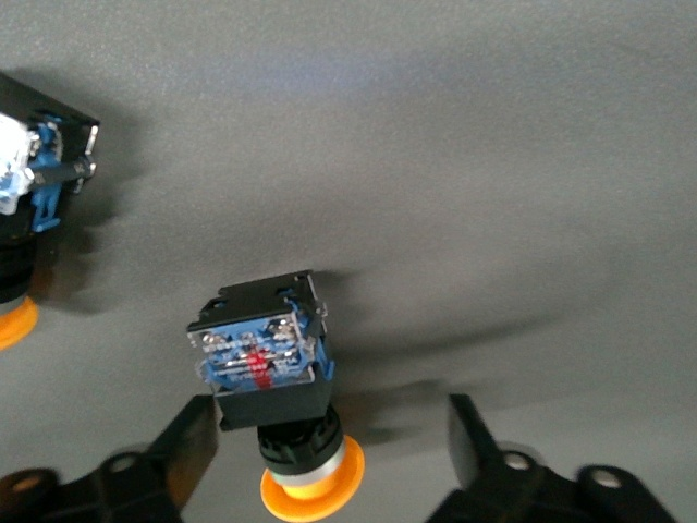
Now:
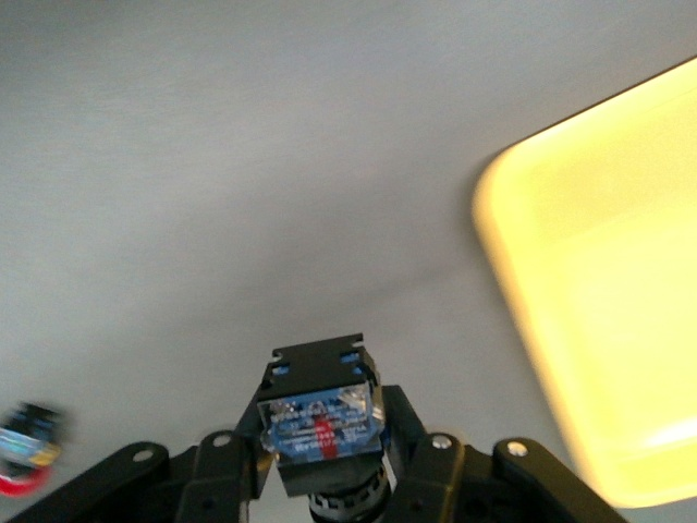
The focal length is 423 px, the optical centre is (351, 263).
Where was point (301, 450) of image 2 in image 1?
moved
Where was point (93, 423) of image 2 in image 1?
out of view
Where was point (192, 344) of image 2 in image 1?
[189, 151]
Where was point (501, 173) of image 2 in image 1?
out of view
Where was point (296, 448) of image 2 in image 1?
moved
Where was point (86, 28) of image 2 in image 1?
out of view
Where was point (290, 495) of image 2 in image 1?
moved
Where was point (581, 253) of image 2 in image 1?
out of view
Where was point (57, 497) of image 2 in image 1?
on the gripper
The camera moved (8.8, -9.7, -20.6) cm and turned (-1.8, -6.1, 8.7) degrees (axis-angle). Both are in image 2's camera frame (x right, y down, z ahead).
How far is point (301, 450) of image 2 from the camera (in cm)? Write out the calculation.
In image 1: it moved, so can't triangulate
Depth ≈ 12.6 cm
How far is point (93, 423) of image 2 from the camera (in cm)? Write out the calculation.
In image 1: out of view, so can't triangulate
Depth ≈ 38.5 cm
